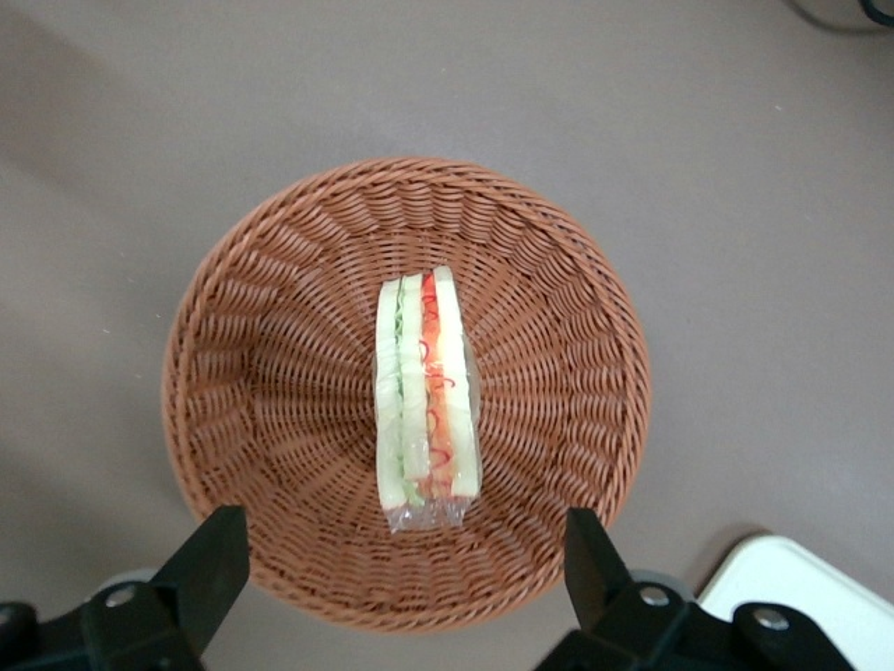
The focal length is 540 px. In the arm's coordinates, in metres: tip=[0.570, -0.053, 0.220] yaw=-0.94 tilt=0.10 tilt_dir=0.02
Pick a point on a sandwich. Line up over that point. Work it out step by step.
Sandwich: pixel (426, 406)
Going straight down, the gripper lands at: (413, 432)
Error right in the image ≈ 0.007 m
Error up in the image ≈ 0.011 m
Image right, in the arm's axes = (cos(yaw), sin(yaw)) = (cos(-0.94), sin(-0.94)) = (0.590, -0.808)
Image up, in the arm's axes = (-sin(yaw), cos(yaw)) = (0.808, 0.590)
Move = error right × image right + error up × image up = 0.007 × (0.590, -0.808) + 0.011 × (0.808, 0.590) = (0.013, 0.001) m
Target = tip + move = (0.570, -0.053) + (0.013, 0.001) = (0.583, -0.052) m
Length of the move = √(0.013² + 0.001²) = 0.013 m
Lined up before the move (within 0.02 m)? 0.013 < 0.02, so yes
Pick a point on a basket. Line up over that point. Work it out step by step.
Basket: pixel (210, 379)
Going straight down, the gripper lands at: (413, 432)
Error right in the image ≈ -0.126 m
Error up in the image ≈ 0.018 m
Image right, in the arm's axes = (cos(yaw), sin(yaw)) = (cos(-0.94), sin(-0.94)) = (0.590, -0.808)
Image up, in the arm's axes = (-sin(yaw), cos(yaw)) = (0.808, 0.590)
Move = error right × image right + error up × image up = -0.126 × (0.590, -0.808) + 0.018 × (0.808, 0.590) = (-0.060, 0.112) m
Target = tip + move = (0.570, -0.053) + (-0.060, 0.112) = (0.510, 0.059) m
Length of the move = √((-0.060)² + 0.112²) = 0.127 m
Lined up before the move (within 0.02 m)? 0.127 ≥ 0.02, so no
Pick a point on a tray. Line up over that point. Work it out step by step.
Tray: pixel (812, 589)
Going straight down, the gripper lands at: (413, 432)
Error right in the image ≈ 0.301 m
Error up in the image ≈ -0.161 m
Image right, in the arm's axes = (cos(yaw), sin(yaw)) = (cos(-0.94), sin(-0.94)) = (0.590, -0.808)
Image up, in the arm's axes = (-sin(yaw), cos(yaw)) = (0.808, 0.590)
Move = error right × image right + error up × image up = 0.301 × (0.590, -0.808) + (-0.161) × (0.808, 0.590) = (0.048, -0.338) m
Target = tip + move = (0.570, -0.053) + (0.048, -0.338) = (0.618, -0.391) m
Length of the move = √(0.048² + (-0.338)²) = 0.341 m
Lined up before the move (within 0.02 m)? 0.341 ≥ 0.02, so no
